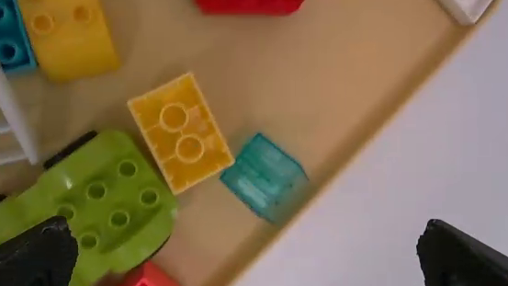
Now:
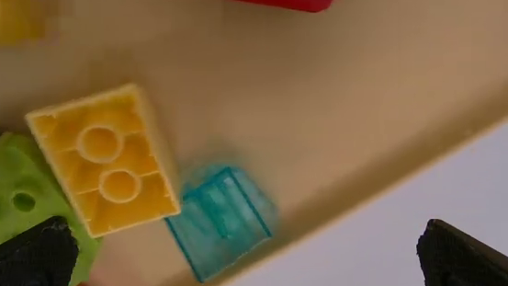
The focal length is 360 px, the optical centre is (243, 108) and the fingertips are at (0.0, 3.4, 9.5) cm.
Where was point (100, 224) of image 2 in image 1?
[180, 181]
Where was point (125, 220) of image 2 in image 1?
[197, 175]
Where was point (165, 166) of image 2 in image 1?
[219, 128]
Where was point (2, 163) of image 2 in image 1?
[109, 142]
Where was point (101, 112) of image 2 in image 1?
[173, 93]
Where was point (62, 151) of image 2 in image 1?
[151, 126]
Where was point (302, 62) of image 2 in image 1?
[291, 55]
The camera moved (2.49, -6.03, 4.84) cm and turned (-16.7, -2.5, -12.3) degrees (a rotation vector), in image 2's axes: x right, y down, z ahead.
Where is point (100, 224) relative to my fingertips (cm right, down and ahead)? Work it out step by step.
Match in image 1: (180, 181)
Lens distortion: small
Corrected for the turn = (180, 181) rotated by (16.7, 2.5, 12.3) degrees = (194, 63)
Disparity in y = 63 - 224 = -161 px
Pixels from centre = 63 - 108 = -45 px
Depth = (focal length × move down - pixels from centre × move ahead) / disparity = (360 × (-6.03) - (-45) × 4.84) / (-161) = (-2170.8 - (-217.8)) / (-161) = -1953 / (-161) = 12.1 cm
Right of the camera = (x - centre x) × depth / focal length = (100 - 243) × 12.1 / 360 = -4.8 cm
Down from the camera = (y - centre y) × depth / focal length = (224 - 108) × 12.1 / 360 = 3.9 cm
From the fingertips = (right, down, depth) - fingertips = (-4.8, 3.9, 12.1) - (0.0, 3.4, 9.5) = (-4.8, 0.5, 2.6) cm
Between the fingers? no
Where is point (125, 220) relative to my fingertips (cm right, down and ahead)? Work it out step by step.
Match in image 1: (197, 175)
Lens distortion: small
Corrected for the turn = (197, 175) rotated by (16.7, 2.5, 12.3) degrees = (211, 60)
Disparity in y = 60 - 220 = -160 px
Pixels from centre = 60 - 108 = -48 px
Depth = (focal length × move down - pixels from centre × move ahead) / disparity = (360 × (-6.03) - (-48) × 4.84) / (-160) = (-2170.8 - (-232.32)) / (-160) = -1938.48 / (-160) = 12.1 cm
Right of the camera = (x - centre x) × depth / focal length = (125 - 243) × 12.1 / 360 = -4.0 cm
Down from the camera = (y - centre y) × depth / focal length = (220 - 108) × 12.1 / 360 = 3.8 cm
From the fingertips = (right, down, depth) - fingertips = (-4.0, 3.8, 12.1) - (0.0, 3.4, 9.5) = (-4.0, 0.4, 2.6) cm
Between the fingers? no
